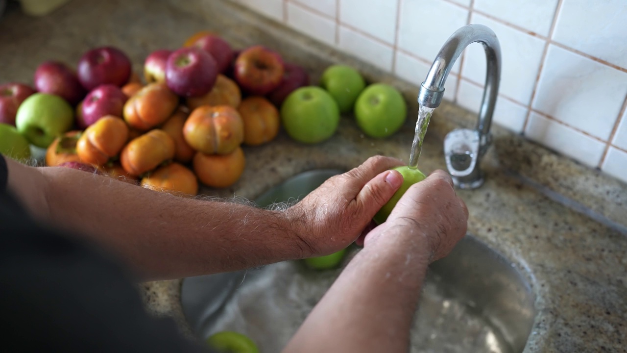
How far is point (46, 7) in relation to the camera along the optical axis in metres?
1.50

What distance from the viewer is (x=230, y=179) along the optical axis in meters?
1.06

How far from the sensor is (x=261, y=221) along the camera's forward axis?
82 cm

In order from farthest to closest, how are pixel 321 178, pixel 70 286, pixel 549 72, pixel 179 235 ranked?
1. pixel 321 178
2. pixel 549 72
3. pixel 179 235
4. pixel 70 286

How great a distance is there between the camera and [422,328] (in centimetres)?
105

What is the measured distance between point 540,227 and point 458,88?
32 cm

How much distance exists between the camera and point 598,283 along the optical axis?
2.86ft

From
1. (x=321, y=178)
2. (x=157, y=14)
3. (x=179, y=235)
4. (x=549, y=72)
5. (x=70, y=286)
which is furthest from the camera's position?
(x=157, y=14)

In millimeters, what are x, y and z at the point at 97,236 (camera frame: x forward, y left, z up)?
(731, 297, -82)

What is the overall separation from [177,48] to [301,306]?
744 mm

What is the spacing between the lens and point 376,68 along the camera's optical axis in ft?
3.94

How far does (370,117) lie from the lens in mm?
1110

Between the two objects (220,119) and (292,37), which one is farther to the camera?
(292,37)

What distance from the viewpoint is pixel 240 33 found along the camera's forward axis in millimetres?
1374

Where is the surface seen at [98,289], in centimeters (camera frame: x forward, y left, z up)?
(47, 19, -10)

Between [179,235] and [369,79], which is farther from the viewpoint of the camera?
[369,79]

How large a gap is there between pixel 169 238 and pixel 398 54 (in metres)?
0.65

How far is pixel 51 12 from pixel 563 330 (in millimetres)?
1498

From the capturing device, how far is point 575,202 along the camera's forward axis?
98cm

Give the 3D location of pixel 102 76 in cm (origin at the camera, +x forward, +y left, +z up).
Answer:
(115, 46, 22)

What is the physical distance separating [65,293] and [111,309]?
0.04 m

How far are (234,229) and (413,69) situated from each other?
56 centimetres

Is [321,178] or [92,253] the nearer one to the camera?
[92,253]
